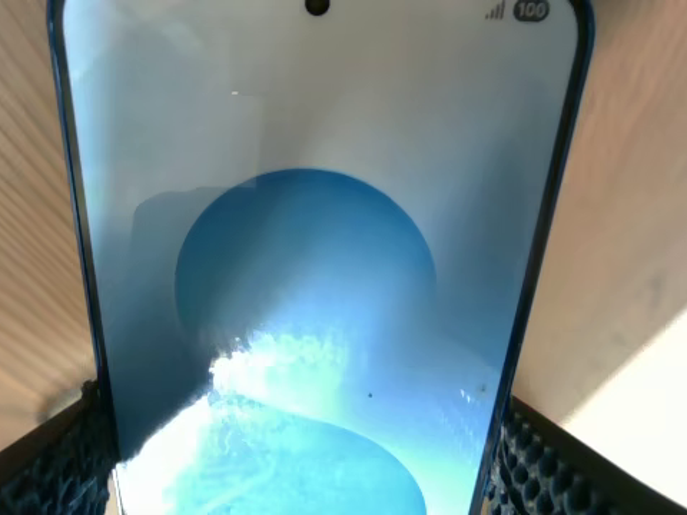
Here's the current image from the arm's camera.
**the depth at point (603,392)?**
75.7 cm

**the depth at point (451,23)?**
6.6 cm

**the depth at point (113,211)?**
7.2 cm

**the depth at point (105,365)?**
8.1 cm

